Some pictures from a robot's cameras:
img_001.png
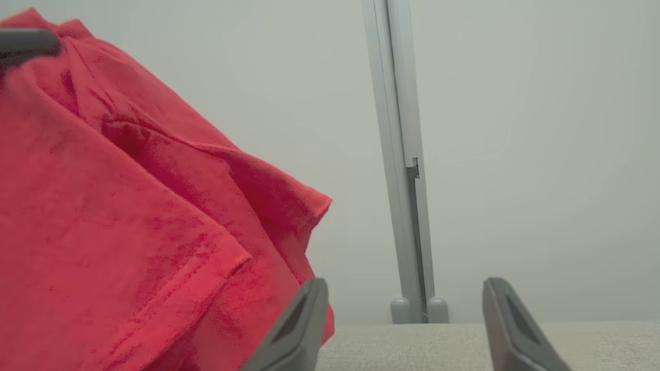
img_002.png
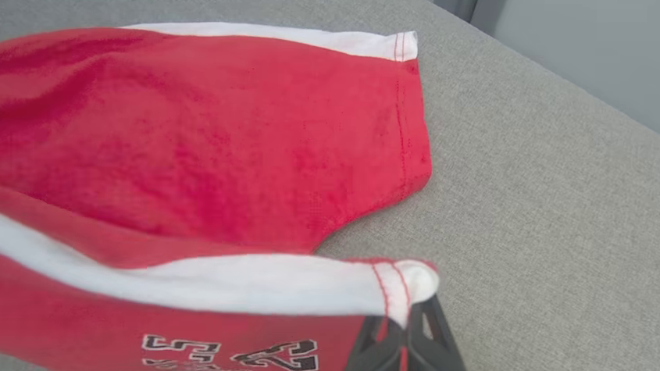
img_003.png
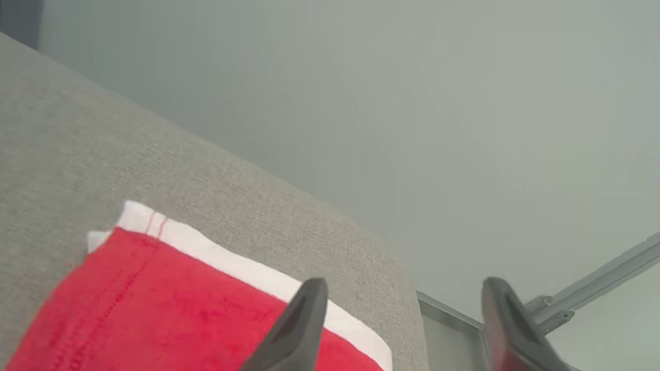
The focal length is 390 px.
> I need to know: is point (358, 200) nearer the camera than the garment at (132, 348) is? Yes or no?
no
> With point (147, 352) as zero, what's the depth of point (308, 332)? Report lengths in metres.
-0.051
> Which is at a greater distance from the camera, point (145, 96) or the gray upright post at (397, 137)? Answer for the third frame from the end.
gray upright post at (397, 137)
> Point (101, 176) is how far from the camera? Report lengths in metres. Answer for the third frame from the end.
0.161
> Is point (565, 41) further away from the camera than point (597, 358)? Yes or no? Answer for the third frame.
no
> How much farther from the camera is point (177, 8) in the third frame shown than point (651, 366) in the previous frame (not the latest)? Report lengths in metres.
0.343
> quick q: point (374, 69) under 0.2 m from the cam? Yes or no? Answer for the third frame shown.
no
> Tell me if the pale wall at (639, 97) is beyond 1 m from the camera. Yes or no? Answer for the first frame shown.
no
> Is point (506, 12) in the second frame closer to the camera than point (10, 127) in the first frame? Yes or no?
no
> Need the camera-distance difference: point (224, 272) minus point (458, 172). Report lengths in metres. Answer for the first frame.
-0.476
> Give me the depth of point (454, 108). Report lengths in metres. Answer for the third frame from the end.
0.606
